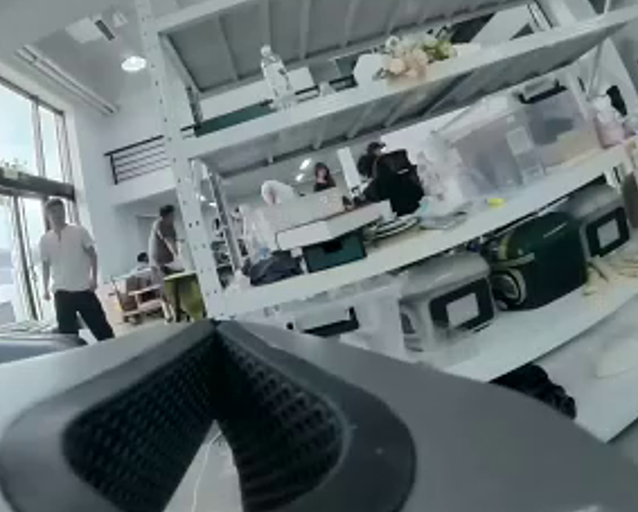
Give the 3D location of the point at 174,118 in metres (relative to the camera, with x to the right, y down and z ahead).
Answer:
(-0.378, -0.360, 0.800)

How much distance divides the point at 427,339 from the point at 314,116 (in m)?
0.738

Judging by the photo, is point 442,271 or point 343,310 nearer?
point 343,310

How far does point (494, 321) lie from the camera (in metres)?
1.194

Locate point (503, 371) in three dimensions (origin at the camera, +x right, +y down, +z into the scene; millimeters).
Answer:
(504, 324, 954)

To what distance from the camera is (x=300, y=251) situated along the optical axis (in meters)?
0.914

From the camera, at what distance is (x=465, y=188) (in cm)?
124.3

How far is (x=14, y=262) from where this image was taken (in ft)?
12.012

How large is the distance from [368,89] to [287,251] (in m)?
0.491

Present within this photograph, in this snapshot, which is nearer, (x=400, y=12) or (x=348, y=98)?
(x=348, y=98)

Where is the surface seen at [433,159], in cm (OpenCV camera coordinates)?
(42.2, -32.6, 121.5)

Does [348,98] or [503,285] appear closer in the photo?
[348,98]

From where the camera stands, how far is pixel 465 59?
2.898 feet

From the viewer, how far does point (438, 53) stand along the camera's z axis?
88.1 cm

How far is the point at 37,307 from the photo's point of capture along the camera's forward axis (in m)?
4.019

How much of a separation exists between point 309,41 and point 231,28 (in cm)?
42.6

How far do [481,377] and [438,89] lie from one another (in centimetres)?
94.3

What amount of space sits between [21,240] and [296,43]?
16.269 feet

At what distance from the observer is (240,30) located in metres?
0.992

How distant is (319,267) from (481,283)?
60.2 cm

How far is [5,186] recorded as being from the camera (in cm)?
347.3

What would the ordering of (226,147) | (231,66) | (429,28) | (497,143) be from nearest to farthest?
1. (226,147)
2. (497,143)
3. (231,66)
4. (429,28)

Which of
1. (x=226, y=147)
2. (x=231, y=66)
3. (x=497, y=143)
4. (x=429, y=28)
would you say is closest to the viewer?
(x=226, y=147)
